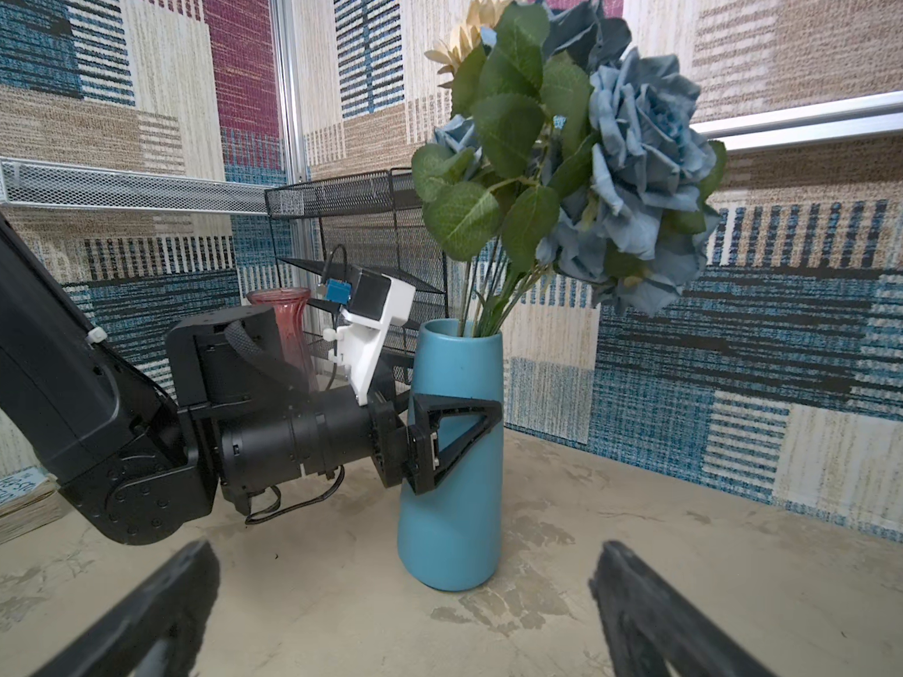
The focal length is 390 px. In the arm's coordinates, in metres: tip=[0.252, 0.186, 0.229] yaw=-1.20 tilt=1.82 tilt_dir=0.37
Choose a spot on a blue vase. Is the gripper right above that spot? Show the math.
Blue vase: pixel (448, 517)
Spot straight below the gripper: below the picture
Offset right in the picture ≈ 0.036 m
Offset up in the picture ≈ 0.210 m
Picture right, in the arm's axes = (cos(yaw), sin(yaw)) = (cos(-1.20), sin(-1.20)) = (0.362, -0.932)
Picture up, in the arm's axes = (-sin(yaw), cos(yaw)) = (0.932, 0.362)
Move = offset right * picture right + offset up * picture up = 0.036 * (0.362, -0.932) + 0.210 * (0.932, 0.362) = (0.209, 0.042) m
New position = tip + move = (0.252, 0.186) + (0.209, 0.042) = (0.461, 0.228) m
Length of the move = sqrt(0.209^2 + 0.042^2) = 0.213 m
Lined up (within 0.02 m)? 0.213 >= 0.02, so no
